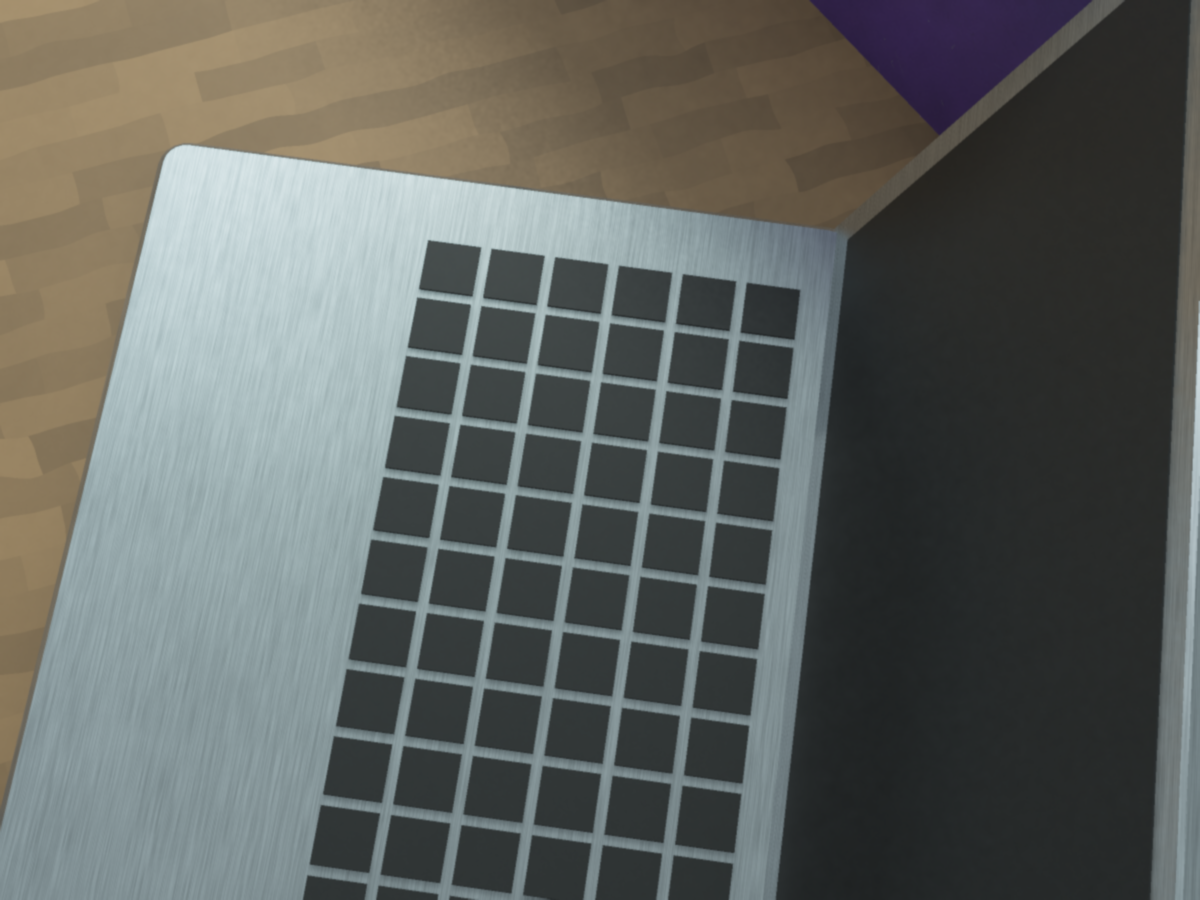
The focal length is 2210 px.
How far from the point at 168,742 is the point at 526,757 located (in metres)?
0.097

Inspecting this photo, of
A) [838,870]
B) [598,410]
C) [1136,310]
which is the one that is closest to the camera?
[1136,310]

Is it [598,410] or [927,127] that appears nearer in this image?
[598,410]

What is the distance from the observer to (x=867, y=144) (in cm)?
68.5

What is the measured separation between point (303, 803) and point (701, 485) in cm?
14.2

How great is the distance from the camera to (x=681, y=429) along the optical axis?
2.078 ft

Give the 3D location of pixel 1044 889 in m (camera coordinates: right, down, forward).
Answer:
(0.091, 0.090, 0.452)

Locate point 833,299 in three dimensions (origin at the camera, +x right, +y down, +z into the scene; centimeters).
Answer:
(6.8, -4.4, 64.8)

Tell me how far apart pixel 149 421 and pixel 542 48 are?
174 millimetres

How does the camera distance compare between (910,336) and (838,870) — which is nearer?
(838,870)

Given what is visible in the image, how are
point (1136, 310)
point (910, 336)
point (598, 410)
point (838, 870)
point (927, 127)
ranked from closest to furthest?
point (1136, 310) < point (838, 870) < point (910, 336) < point (598, 410) < point (927, 127)

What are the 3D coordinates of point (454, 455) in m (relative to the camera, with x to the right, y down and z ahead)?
(-0.041, 0.002, 0.630)

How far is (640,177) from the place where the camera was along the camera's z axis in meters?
0.679

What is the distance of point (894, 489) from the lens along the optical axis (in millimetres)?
572

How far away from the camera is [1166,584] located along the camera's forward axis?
0.440 meters

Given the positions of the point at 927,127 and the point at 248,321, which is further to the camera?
the point at 927,127

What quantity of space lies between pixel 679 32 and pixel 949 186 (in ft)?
0.468

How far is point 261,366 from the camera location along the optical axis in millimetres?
639

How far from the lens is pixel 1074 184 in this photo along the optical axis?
52.1cm

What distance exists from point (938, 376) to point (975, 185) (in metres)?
0.052

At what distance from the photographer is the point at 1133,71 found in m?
0.508

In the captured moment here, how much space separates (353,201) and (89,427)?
0.335ft

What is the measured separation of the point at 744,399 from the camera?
25.14 inches
